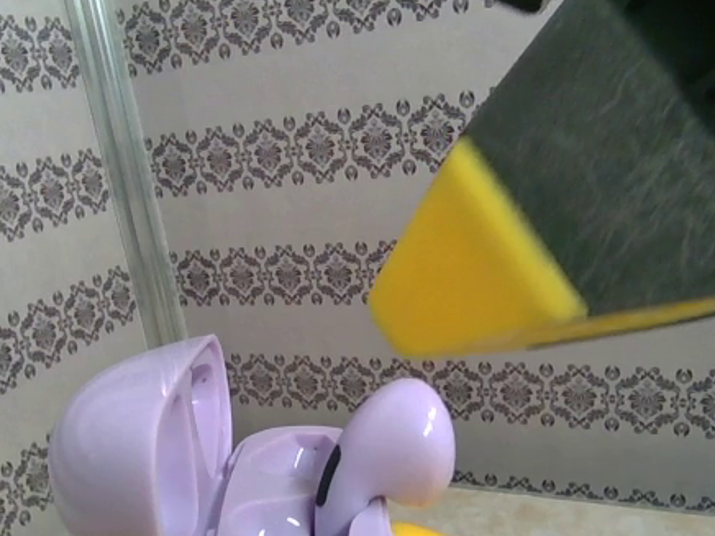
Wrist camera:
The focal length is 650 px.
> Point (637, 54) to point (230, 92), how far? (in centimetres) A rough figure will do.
62 centimetres.
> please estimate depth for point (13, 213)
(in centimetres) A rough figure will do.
60 centimetres.
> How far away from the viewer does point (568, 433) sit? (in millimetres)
661 millimetres.
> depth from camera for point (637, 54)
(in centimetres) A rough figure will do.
11 centimetres.
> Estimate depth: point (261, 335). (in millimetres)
755 millimetres.
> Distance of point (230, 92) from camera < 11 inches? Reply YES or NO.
NO.
